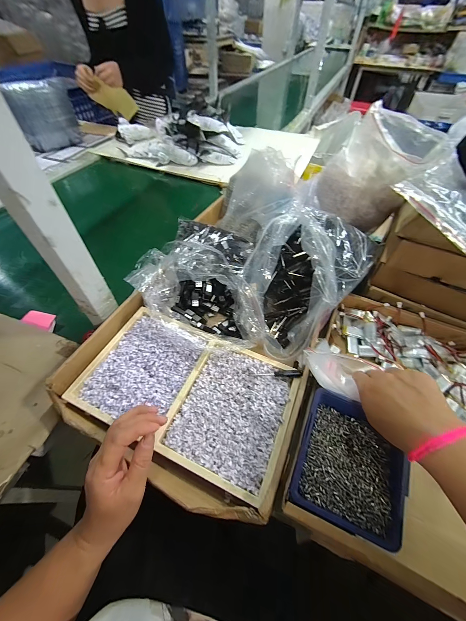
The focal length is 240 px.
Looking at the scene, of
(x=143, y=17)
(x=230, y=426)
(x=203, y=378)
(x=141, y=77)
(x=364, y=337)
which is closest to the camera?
(x=230, y=426)

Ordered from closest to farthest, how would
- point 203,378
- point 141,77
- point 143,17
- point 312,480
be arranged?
point 312,480 → point 203,378 → point 143,17 → point 141,77

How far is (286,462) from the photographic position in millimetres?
301

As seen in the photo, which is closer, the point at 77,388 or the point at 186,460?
the point at 186,460

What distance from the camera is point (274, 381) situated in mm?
383

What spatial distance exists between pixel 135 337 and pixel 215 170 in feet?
2.649

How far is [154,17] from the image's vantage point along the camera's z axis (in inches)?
40.90

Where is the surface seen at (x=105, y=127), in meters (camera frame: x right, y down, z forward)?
(-0.601, -0.862, 1.128)

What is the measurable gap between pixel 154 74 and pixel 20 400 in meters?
1.534

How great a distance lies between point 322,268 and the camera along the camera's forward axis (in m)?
0.402

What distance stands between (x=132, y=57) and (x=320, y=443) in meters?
1.655

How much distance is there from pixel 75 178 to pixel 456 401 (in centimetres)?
158.4

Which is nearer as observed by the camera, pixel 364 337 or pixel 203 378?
pixel 203 378

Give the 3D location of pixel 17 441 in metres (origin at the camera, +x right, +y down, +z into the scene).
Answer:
(-0.320, 0.195, 0.356)

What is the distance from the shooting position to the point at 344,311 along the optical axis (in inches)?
18.63

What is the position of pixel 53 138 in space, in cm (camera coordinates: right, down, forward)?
(-77.4, -74.3, 103.1)

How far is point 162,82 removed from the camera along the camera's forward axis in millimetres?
1220

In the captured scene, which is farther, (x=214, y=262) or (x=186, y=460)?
(x=214, y=262)

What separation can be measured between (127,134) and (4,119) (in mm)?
1057

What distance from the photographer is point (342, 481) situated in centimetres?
29.9

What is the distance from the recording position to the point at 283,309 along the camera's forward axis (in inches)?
19.15

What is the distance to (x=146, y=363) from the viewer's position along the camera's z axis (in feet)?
1.324

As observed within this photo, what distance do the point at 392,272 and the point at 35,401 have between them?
66.4cm
